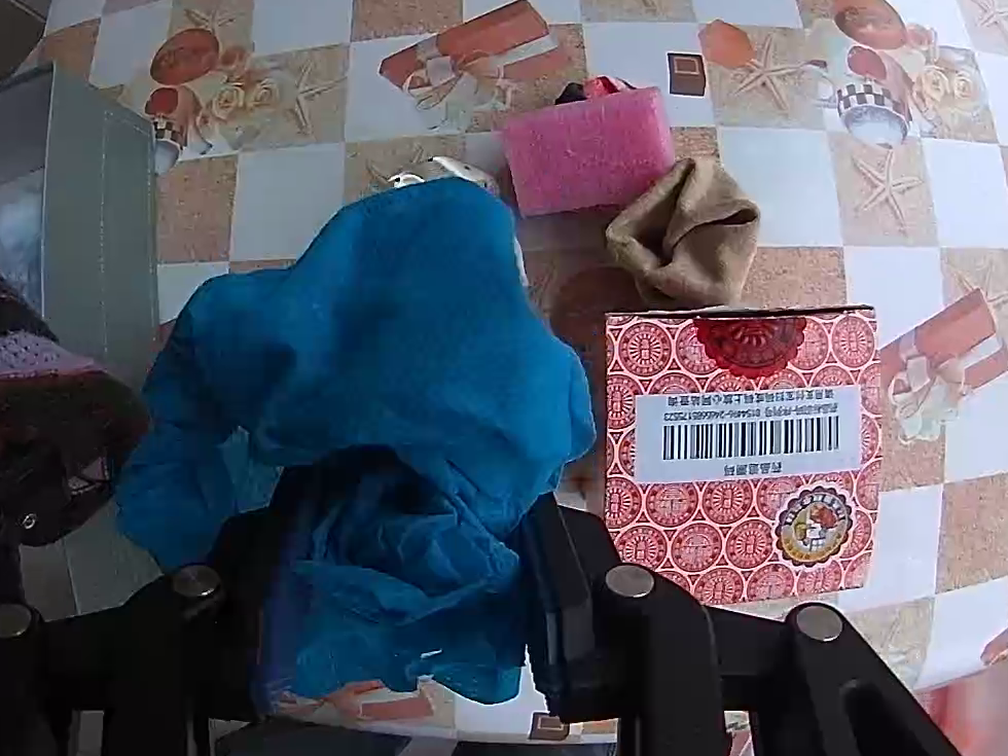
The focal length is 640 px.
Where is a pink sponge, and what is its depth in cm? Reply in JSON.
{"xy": [579, 153], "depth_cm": 25.3}
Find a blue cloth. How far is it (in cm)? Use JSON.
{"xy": [402, 334], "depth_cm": 9.6}
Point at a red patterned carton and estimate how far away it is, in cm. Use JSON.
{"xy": [740, 419], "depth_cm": 14.1}
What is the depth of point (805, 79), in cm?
28.7
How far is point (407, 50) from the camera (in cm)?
33.9
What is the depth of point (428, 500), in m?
0.094
